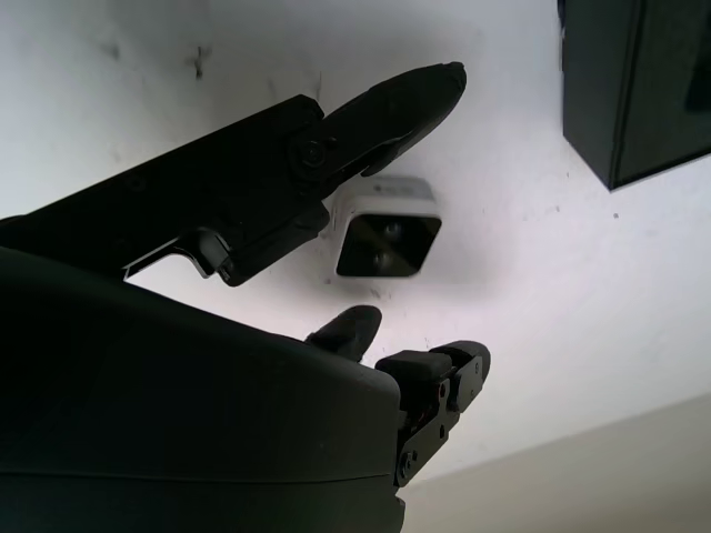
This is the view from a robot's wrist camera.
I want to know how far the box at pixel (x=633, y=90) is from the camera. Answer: ~12.6 cm
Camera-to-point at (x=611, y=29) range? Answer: ~12.0 cm
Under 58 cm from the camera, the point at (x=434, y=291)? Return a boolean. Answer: true
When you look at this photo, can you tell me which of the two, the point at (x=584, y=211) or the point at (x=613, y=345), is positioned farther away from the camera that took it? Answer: the point at (x=613, y=345)
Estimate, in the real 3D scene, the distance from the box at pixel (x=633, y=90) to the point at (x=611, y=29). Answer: ~1.8 cm
